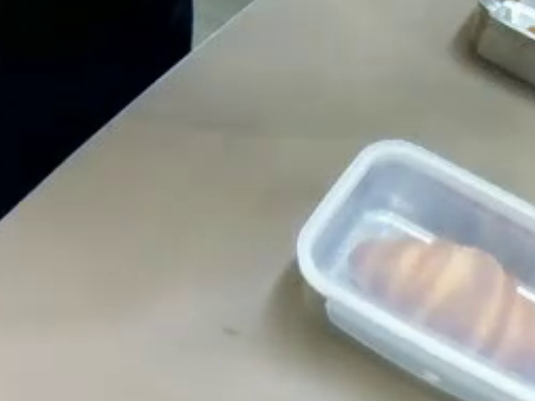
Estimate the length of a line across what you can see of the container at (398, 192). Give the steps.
Actual size ≈ 12.9 cm
Edges: (414, 374), (509, 196)
Size in pixels = √((509 − 414)² + (374 − 196)²) = 202 px
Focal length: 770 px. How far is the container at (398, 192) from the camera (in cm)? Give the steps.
Distance = focal length × actual size / size in pixels = 770 × 12.9 / 202 = 49.2 cm
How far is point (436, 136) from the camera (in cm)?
59.7
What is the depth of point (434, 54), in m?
0.660
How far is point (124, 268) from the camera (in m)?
0.468
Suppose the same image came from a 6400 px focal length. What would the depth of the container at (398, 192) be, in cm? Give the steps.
Distance = focal length × actual size / size in pixels = 6400 × 12.9 / 202 = 408.7 cm
